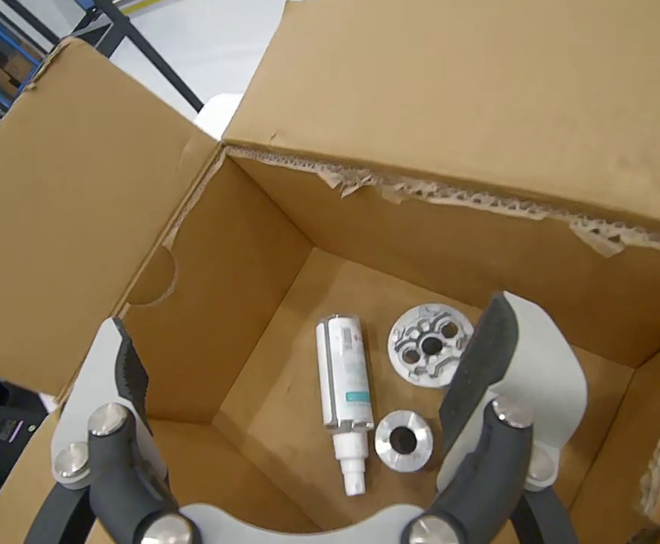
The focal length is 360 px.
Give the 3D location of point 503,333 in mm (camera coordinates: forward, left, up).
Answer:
(91, -43, -17)

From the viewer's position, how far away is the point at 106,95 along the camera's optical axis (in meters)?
0.224

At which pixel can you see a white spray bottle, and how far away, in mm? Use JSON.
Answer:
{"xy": [343, 373], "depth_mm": 281}

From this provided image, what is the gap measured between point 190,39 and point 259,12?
58.9 centimetres

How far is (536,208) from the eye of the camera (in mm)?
155

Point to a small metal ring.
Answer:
[403, 440]

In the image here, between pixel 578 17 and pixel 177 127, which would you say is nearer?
pixel 578 17

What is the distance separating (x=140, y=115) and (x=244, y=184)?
0.284ft

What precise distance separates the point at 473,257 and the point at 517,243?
0.039 metres

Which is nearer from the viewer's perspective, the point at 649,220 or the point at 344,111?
the point at 649,220

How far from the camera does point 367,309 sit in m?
0.335

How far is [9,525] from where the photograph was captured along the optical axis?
0.660ft

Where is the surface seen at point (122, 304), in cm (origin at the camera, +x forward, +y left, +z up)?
(24.9, 14.9, -2.5)

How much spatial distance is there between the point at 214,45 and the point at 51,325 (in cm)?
249.3

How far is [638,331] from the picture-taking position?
7.56 inches

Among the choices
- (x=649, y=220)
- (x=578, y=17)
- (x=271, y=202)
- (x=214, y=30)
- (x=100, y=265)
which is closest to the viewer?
(x=649, y=220)

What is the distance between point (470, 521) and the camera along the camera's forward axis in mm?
61

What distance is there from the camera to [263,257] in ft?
1.092

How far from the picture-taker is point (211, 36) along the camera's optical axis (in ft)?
7.371
